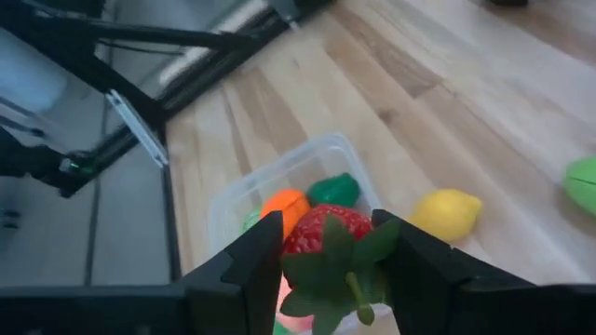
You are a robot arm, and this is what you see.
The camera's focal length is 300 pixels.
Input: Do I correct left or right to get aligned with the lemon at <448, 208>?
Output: right
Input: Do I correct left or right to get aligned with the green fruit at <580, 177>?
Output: right
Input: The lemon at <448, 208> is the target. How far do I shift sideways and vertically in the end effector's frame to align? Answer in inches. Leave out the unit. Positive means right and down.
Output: (4.3, 2.3)
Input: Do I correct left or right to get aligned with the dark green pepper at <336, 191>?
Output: right
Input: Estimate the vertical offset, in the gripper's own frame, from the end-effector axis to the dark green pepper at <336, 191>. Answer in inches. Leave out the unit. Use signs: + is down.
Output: 2.6
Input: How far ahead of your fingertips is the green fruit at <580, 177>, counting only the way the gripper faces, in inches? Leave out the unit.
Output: 4.1
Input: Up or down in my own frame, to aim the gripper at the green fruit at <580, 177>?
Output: down
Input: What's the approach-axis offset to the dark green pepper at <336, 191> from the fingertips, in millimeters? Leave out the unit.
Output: 168
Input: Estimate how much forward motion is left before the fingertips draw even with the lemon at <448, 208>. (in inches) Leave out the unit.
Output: 4.7
